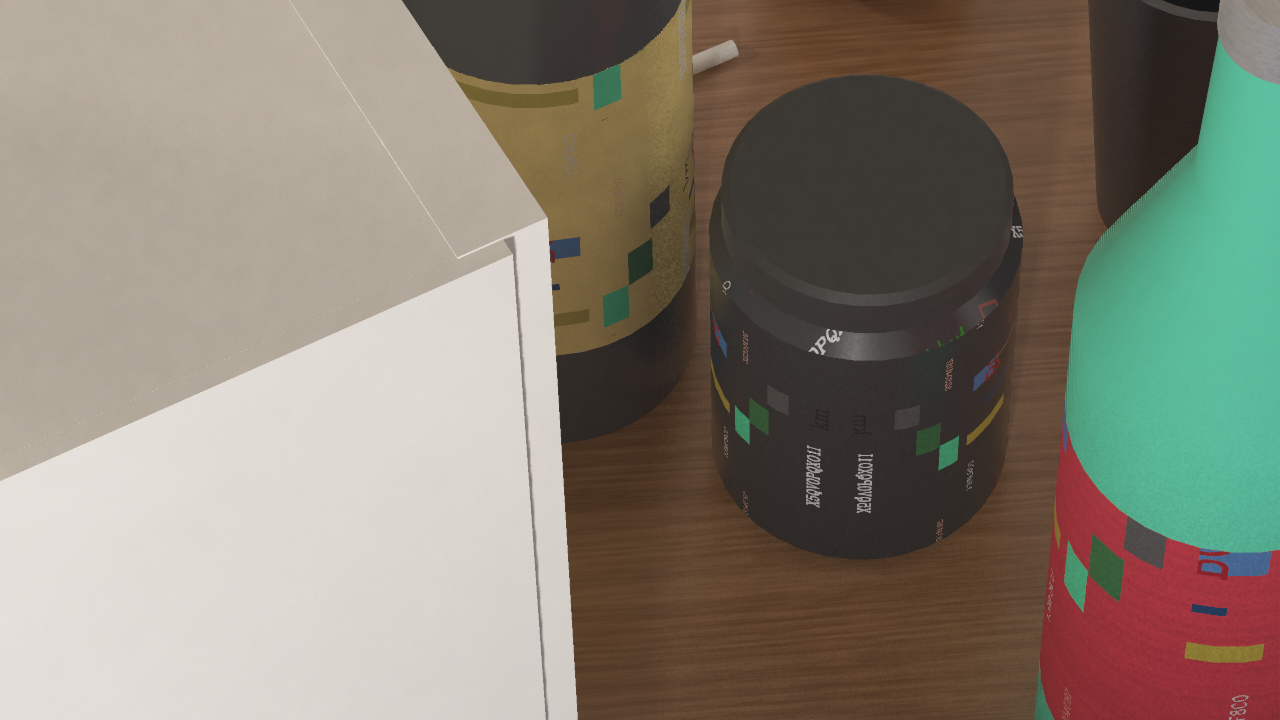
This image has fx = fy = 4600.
Is the jar at column 863, row 316 nearer to the camera than the point at column 452, row 345, or the other way round? Reply in plain English.
The point at column 452, row 345 is closer to the camera.

How much distance separates the camera from the point at column 46, row 626? (in m) Reply in plain English.
It's about 0.760 m away.

How far from the camera would you say the point at column 718, row 304 is? (in m) Reply in plain English.
It's roughly 1.133 m from the lens.

